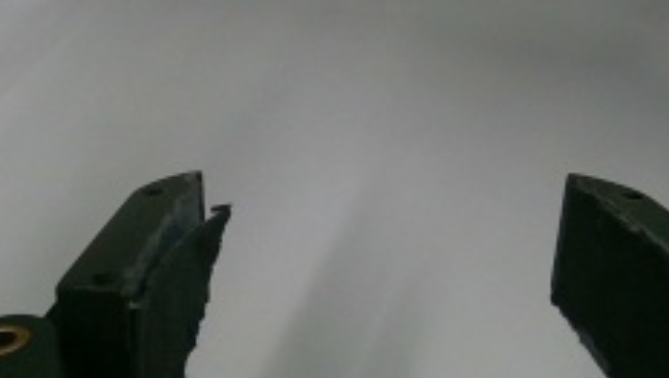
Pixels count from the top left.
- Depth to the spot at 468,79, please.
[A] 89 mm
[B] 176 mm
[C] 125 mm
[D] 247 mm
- D
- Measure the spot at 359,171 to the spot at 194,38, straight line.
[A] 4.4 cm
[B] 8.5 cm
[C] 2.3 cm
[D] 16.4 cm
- B
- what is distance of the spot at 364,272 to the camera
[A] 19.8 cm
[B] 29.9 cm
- A
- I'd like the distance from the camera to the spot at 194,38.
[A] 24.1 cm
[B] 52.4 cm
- A
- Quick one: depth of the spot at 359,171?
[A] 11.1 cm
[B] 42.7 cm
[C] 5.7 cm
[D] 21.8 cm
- D
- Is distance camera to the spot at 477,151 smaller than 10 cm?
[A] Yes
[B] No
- B
